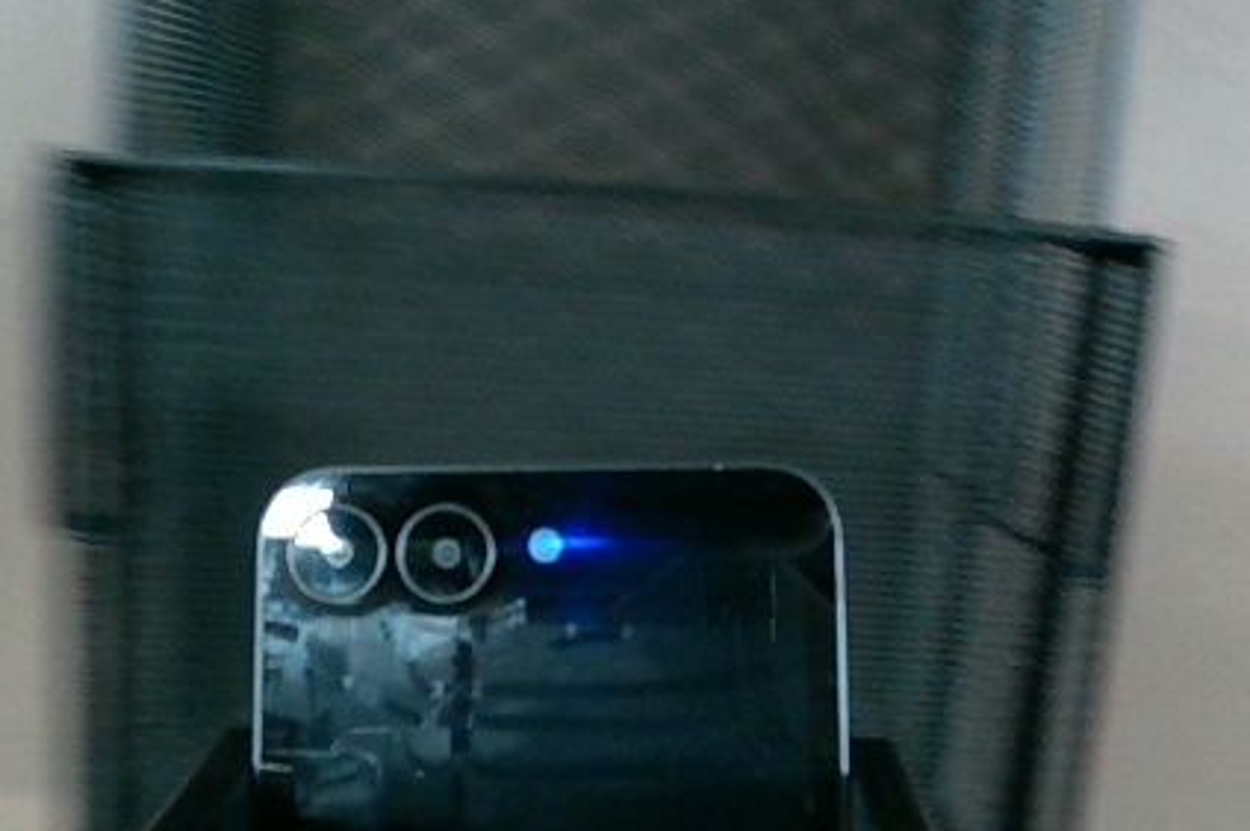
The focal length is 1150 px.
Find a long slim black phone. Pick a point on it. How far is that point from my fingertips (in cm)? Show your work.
Where the fingertips would meet: at (569, 779), depth: about 16.4 cm
Long slim black phone: at (555, 691), depth: about 14.0 cm
Ahead = object depth - fingertip depth = 14.0 - 16.4 = -2.4 cm
Right of the fingertips: about 0.0 cm
Down from the fingertips: about -1.9 cm
Straight-line distance = sqrt(ahead^2 + right^2 + down^2) = sqrt((-2.4)^2 + 0.0^2 + (-1.9)^2) = 3.1 cm
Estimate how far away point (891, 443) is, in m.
0.417
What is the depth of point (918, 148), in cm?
40.3
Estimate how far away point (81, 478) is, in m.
0.266
